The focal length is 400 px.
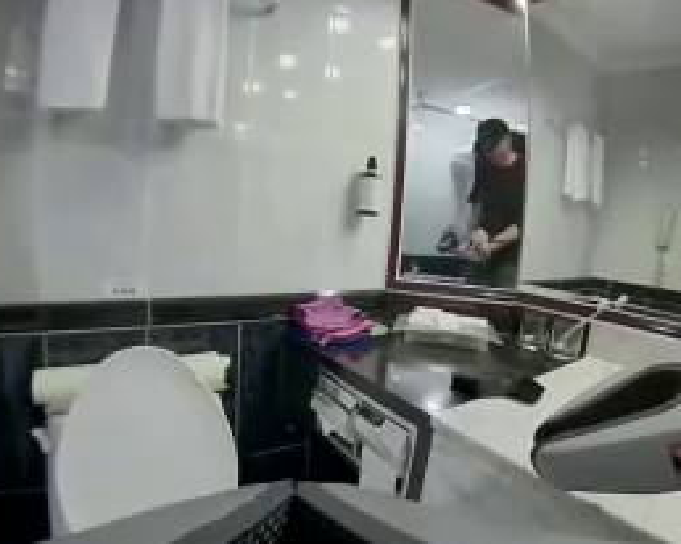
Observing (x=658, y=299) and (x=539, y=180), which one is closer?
(x=658, y=299)

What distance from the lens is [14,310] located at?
0.68m

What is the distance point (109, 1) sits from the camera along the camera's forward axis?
634 millimetres

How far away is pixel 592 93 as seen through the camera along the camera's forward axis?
42.66 inches

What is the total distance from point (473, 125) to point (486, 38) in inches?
11.28

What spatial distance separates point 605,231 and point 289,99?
100.8cm

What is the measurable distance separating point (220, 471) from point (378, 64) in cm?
116.6

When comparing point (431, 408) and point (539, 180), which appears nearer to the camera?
point (431, 408)

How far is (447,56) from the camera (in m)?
1.16

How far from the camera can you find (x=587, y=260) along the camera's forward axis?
3.755ft

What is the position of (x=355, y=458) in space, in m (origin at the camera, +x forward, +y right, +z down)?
(0.802, 0.036, 0.396)

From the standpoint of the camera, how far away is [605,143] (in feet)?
3.60

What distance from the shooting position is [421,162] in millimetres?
1217

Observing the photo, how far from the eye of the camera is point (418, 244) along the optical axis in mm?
1241

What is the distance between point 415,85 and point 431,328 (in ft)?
2.45

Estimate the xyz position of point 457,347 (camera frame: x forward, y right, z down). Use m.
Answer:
(1.008, 0.304, 0.192)

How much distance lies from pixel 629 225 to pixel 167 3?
1.36 m

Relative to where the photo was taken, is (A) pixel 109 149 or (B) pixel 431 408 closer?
(B) pixel 431 408

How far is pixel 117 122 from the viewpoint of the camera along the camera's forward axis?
75.8 cm

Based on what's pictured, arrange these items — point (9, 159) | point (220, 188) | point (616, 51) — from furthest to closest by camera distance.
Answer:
point (616, 51)
point (220, 188)
point (9, 159)

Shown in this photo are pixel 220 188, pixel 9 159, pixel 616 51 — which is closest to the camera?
pixel 9 159

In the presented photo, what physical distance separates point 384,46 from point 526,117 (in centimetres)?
48.4

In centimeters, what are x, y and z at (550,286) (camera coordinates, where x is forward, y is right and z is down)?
(117.2, 64.6, 4.2)
